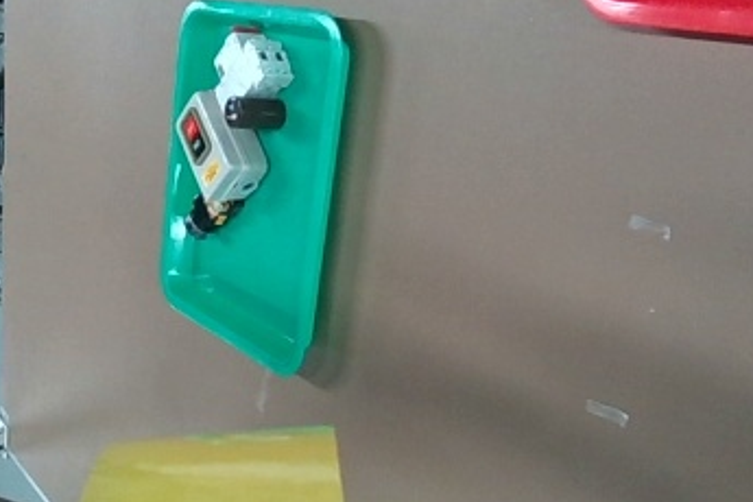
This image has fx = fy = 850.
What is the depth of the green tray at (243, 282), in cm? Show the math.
Real size ~ 33.4 cm
Opposite edges: (227, 340), (270, 5)
Size in pixels = sqrt((270 - 227)**2 + (340 - 5)**2) = 338 px
Depth = focal length * real size / size in pixels = 850 * 33.4 / 338 = 84.0 cm
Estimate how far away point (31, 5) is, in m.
1.280
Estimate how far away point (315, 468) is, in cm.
17.7
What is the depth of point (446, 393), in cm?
68.4
